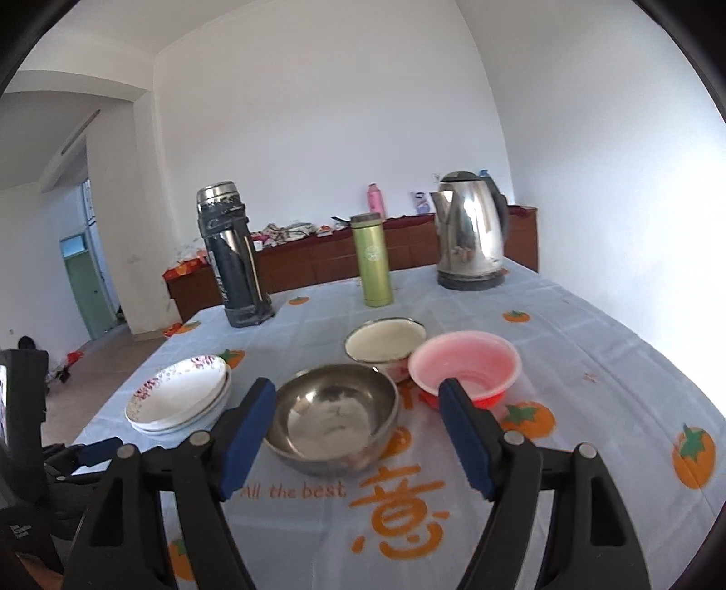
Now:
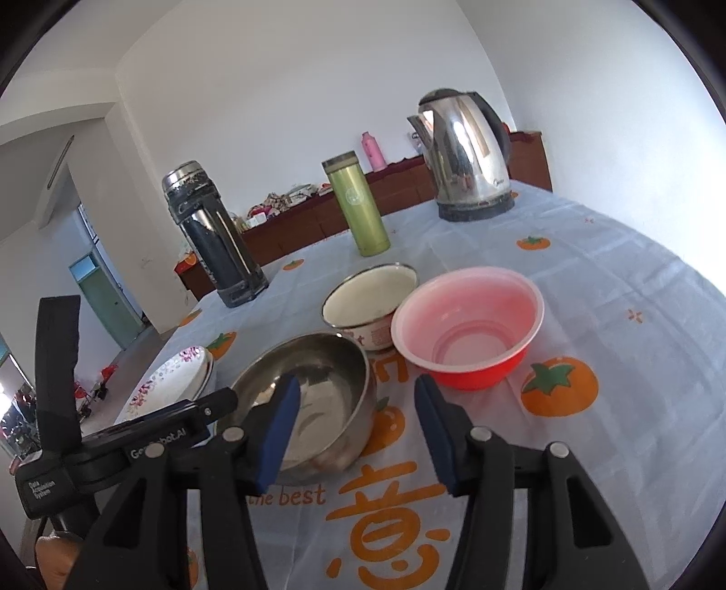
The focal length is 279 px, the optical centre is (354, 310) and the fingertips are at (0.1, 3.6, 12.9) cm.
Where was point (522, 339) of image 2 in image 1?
[499, 386]
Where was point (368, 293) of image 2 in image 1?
[383, 338]
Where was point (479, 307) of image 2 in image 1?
[472, 360]
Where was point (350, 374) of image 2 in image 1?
[375, 398]
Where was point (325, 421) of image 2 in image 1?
[346, 432]
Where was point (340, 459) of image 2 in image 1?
[363, 461]
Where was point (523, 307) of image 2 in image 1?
[504, 364]
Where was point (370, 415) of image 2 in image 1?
[392, 429]
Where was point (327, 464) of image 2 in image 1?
[355, 464]
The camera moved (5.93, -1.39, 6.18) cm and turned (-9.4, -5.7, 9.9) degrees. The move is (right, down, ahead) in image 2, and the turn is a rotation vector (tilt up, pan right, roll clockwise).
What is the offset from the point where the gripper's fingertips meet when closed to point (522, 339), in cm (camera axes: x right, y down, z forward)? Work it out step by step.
In image 1: (499, 386)
Lens distortion: too large to triangulate
Estimated depth: about 18.4 cm
Right of the camera: about 12.8 cm
Down from the camera: about 2.2 cm
Offset = (right, down, depth) - fingertips = (12.8, 2.2, 18.4) - (0.1, 3.6, 12.9) = (12.7, -1.4, 5.5) cm
Would closing now pinch that exact spot? no
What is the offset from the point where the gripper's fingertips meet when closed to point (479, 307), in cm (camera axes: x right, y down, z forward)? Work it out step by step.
In image 1: (472, 360)
Lens distortion: too large to triangulate
Estimated depth: about 22.9 cm
Right of the camera: about 11.1 cm
Down from the camera: about -0.3 cm
Offset = (right, down, depth) - fingertips = (11.1, -0.3, 22.9) - (0.1, 3.6, 12.9) = (11.0, -3.9, 10.0) cm
Would closing now pinch that exact spot? no
